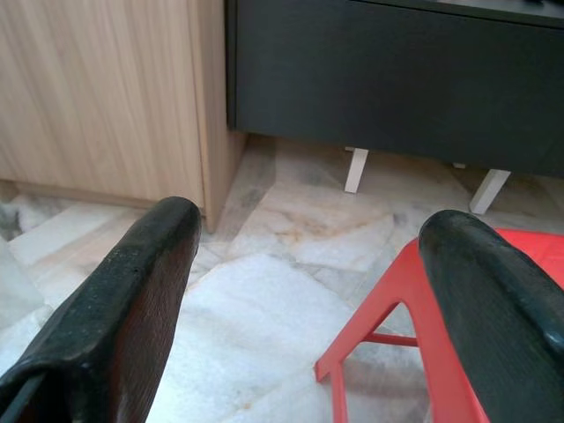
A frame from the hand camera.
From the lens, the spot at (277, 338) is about 29.1 in away.
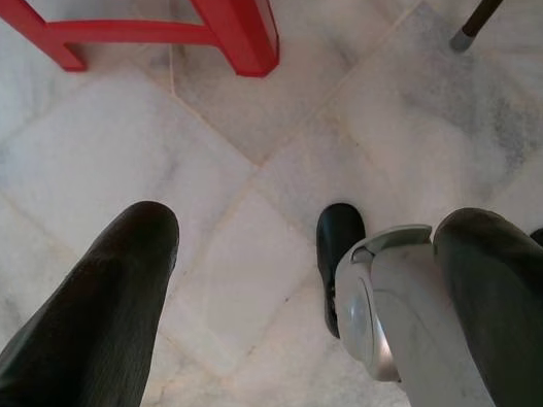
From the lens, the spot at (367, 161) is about 24.1 in away.
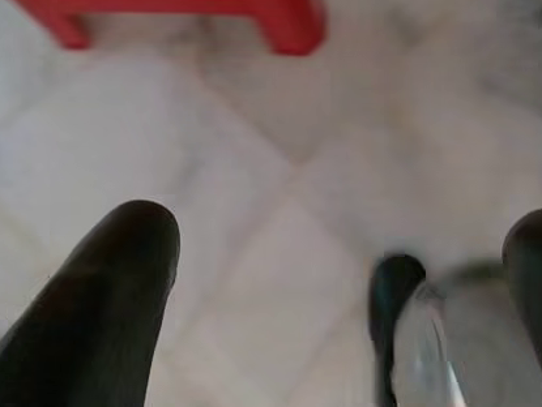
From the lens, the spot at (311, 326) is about 24.3 in away.
